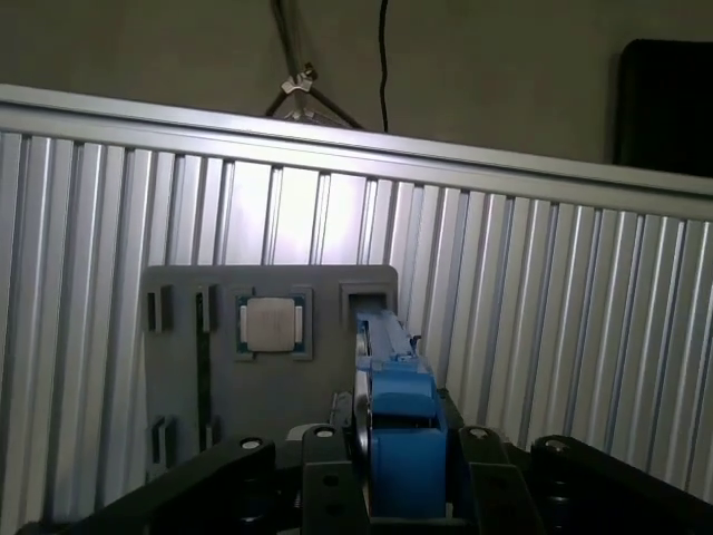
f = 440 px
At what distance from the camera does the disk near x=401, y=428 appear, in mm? Maybe 128 mm.
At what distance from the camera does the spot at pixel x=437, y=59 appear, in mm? Maybe 1174 mm.
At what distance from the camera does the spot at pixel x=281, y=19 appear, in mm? Maybe 1131 mm.
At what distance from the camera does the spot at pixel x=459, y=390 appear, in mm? Maybe 382 mm.
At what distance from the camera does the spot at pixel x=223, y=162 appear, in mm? Maybe 358 mm.
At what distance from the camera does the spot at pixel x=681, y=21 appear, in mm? Maybe 1216 mm.
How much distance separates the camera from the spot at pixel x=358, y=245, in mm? The camera is 369 mm from the spot at pixel x=358, y=245.
